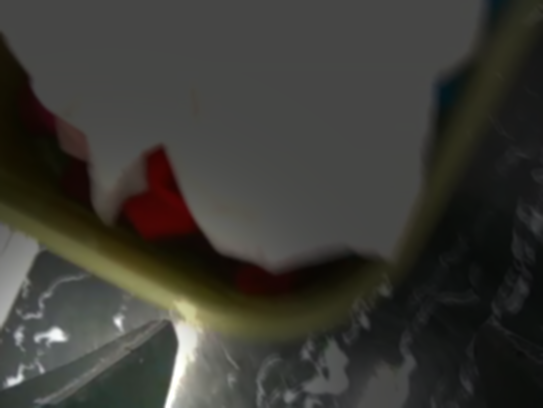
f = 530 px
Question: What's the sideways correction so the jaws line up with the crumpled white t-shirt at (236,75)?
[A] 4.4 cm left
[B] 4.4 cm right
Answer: [A]

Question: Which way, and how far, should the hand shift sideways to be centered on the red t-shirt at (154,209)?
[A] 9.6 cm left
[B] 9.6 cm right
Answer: [A]

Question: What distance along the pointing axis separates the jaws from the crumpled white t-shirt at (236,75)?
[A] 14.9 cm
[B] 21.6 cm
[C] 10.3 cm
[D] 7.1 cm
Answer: [A]

